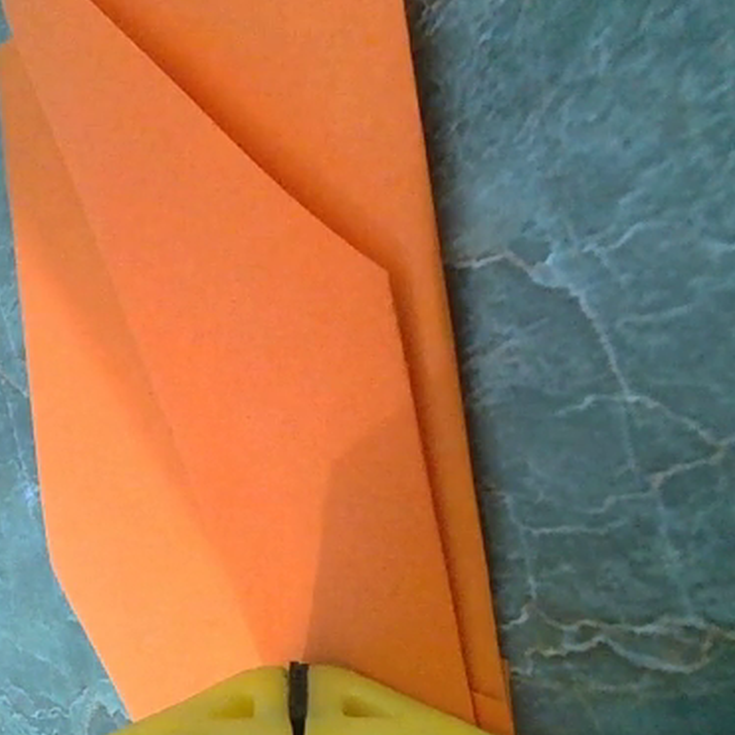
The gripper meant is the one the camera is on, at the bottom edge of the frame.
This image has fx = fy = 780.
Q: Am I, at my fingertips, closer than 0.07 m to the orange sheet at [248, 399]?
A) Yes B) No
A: A
